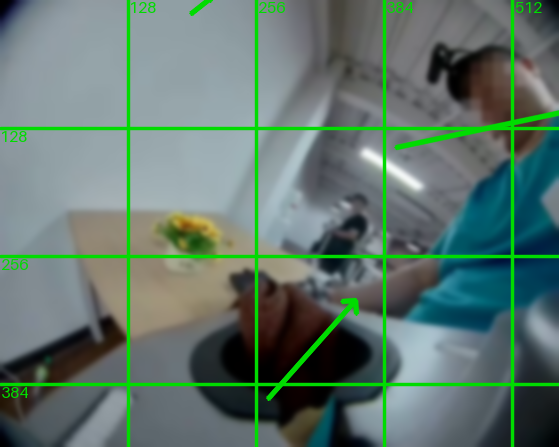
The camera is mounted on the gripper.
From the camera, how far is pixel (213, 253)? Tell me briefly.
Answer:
Somewhere near 0.44 m.
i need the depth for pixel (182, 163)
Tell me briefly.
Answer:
Looks like 0.68 m.
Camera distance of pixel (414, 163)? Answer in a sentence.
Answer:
The camera is 2.27 m from pixel (414, 163).
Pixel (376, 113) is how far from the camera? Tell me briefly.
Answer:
Around 1.45 m.
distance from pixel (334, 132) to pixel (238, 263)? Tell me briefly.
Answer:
Roughly 3.45 m in a straight line.
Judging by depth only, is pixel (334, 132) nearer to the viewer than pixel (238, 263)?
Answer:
no
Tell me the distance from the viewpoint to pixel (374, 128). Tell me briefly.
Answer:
Roughly 2.15 m.
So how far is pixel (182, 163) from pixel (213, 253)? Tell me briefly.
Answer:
Close to 0.55 m.
